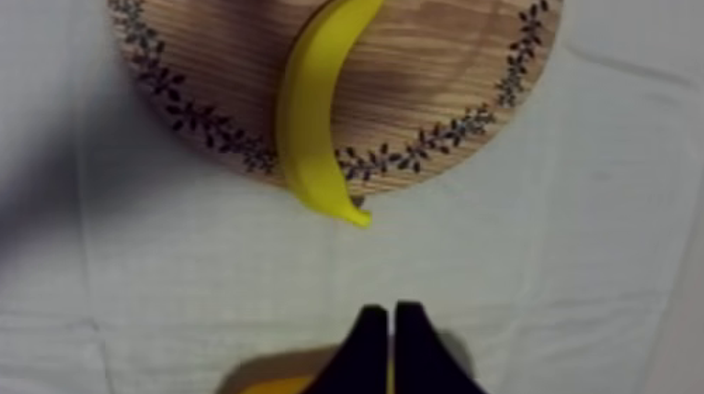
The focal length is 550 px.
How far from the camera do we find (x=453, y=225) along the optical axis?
0.394 metres

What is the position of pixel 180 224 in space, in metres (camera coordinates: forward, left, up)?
(0.341, 0.111, -0.018)

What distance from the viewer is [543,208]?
0.410 meters

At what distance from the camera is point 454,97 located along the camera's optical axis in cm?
35.4

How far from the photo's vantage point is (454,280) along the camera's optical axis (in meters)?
0.409

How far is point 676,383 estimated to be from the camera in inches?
19.06

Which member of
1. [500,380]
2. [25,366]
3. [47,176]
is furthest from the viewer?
[500,380]

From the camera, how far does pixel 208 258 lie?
13.90 inches

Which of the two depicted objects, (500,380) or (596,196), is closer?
(596,196)

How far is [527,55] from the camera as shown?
0.356 meters

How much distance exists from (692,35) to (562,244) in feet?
0.730

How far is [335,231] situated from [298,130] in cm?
9.3

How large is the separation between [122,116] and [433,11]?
207 mm

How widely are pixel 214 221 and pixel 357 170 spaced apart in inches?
3.87

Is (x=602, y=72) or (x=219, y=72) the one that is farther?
(x=602, y=72)

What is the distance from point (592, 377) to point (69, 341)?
1.560 ft

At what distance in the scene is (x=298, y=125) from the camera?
11.87 inches

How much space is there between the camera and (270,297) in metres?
0.374

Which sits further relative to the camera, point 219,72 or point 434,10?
point 434,10

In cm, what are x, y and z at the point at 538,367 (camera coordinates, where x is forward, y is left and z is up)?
(46.6, -17.0, -15.9)

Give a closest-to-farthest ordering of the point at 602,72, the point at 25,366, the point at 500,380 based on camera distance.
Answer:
the point at 25,366 → the point at 602,72 → the point at 500,380

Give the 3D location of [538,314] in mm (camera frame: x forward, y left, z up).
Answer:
(444, -159, -102)

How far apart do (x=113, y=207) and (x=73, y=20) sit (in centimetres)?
11.9
